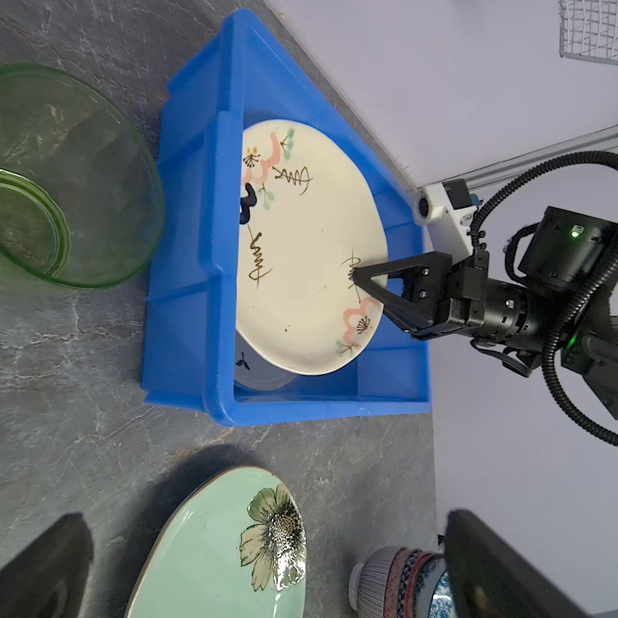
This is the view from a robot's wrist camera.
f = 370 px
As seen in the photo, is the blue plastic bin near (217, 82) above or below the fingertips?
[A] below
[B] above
B
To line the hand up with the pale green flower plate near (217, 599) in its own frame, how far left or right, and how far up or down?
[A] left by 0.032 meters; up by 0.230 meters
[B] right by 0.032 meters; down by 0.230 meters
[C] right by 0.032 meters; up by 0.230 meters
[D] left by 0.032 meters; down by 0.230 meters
D
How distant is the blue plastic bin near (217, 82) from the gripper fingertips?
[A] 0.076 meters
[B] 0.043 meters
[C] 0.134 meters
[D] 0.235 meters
D
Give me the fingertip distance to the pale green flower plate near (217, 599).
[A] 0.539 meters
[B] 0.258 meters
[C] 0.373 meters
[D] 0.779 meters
B
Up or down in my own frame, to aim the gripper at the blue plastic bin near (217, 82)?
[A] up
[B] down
A
